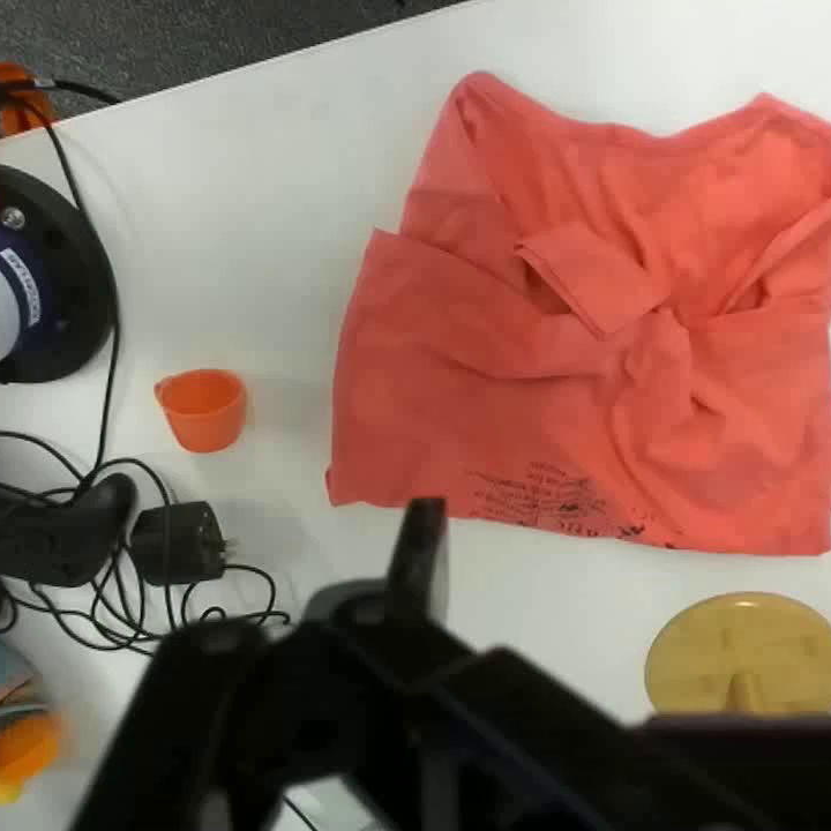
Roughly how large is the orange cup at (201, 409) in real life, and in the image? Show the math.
True size: about 6.3 cm
Edge pixels: (201, 369), (201, 453)
Apparent size = 453 - 369 = 84 px
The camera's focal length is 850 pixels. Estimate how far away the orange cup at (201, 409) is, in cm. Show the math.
Depth = focal length * true size / apparent size = 850 * 6.3 / 84 = 63.8 cm
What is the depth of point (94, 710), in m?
0.798
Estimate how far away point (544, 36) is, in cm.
51.9
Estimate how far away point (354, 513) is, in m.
0.686
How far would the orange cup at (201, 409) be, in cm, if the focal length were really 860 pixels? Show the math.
Depth = focal length * true size / apparent size = 860 * 6.3 / 84 = 64.5 cm
